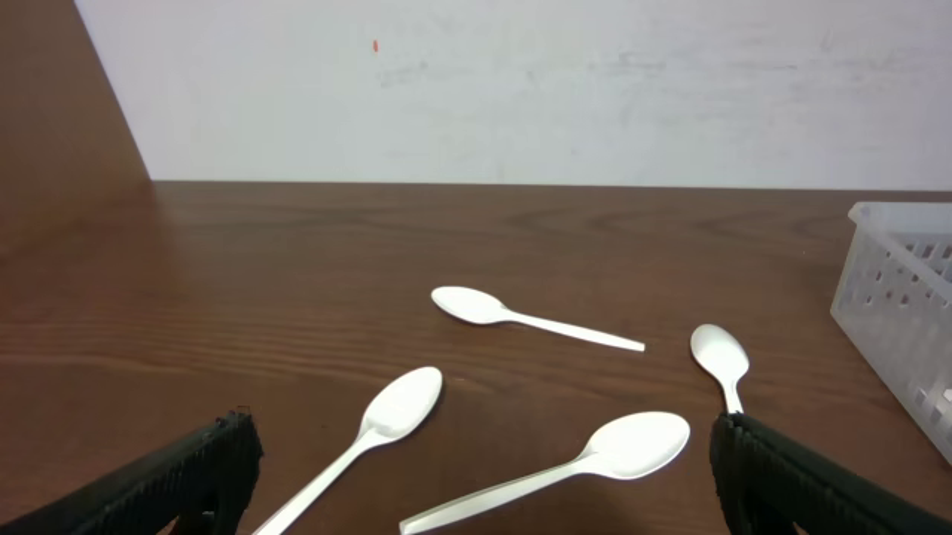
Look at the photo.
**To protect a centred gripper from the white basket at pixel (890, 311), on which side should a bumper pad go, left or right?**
right

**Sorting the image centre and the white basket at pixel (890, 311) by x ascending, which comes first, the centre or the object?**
the centre

